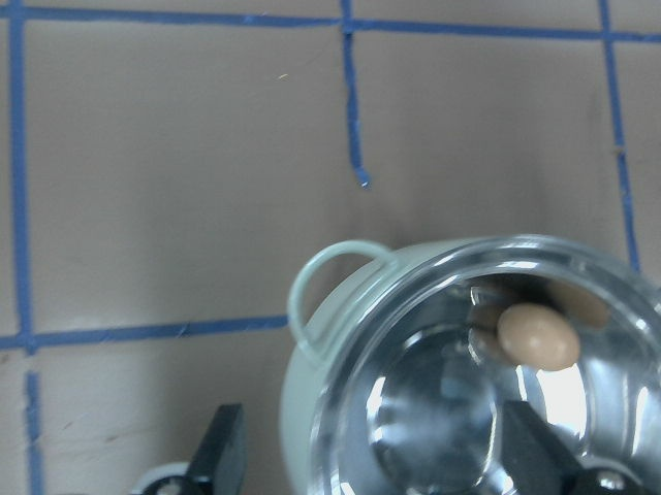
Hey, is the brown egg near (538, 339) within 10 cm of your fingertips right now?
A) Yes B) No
B

